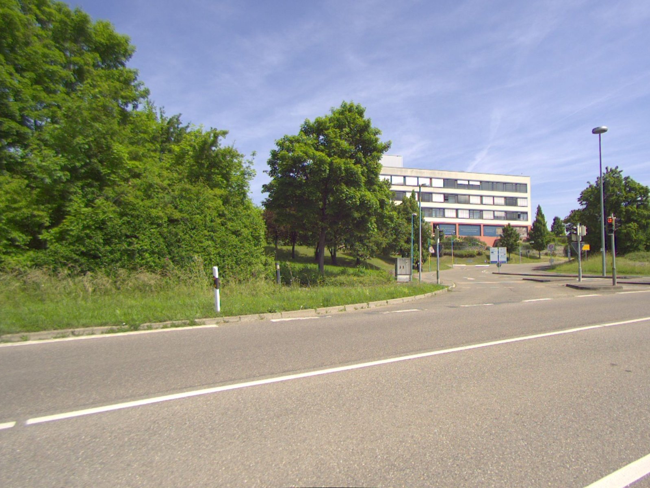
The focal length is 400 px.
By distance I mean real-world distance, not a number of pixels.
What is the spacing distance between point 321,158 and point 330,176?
130 inches

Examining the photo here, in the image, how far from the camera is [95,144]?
16.2 meters

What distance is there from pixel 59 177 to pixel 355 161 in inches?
494

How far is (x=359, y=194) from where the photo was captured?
65.0 ft

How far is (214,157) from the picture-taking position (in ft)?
58.9

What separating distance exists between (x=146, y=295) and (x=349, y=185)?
41.3ft

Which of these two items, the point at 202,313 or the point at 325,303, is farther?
the point at 325,303

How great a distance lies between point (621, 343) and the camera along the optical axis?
6.34 metres

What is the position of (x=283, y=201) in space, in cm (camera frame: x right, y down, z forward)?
(-222, -221, 2180)

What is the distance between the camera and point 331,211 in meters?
22.1

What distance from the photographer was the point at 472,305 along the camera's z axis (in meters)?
10.6

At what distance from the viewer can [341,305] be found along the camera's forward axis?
34.8 ft

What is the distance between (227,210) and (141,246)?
11.9ft

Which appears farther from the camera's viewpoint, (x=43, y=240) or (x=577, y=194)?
(x=577, y=194)

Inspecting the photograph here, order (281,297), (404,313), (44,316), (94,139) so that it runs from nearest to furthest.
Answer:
(44,316)
(404,313)
(281,297)
(94,139)

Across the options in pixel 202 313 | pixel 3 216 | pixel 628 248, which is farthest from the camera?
pixel 628 248

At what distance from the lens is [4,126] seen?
47.2 ft

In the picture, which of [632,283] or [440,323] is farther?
[632,283]

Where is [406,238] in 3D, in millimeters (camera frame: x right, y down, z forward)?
(12915, -754, 63141)

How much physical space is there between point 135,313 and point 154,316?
1.15 ft

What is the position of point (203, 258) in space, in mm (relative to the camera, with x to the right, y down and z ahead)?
(-4670, 515, 15482)

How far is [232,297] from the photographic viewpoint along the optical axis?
33.4 feet

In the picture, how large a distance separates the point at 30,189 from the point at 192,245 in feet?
18.7
